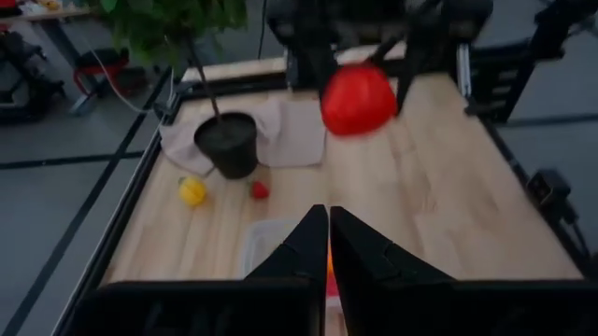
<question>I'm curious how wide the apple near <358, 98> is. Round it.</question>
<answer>Roughly 6 centimetres.</answer>
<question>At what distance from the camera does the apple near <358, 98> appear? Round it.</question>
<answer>I'd say 23 centimetres.</answer>
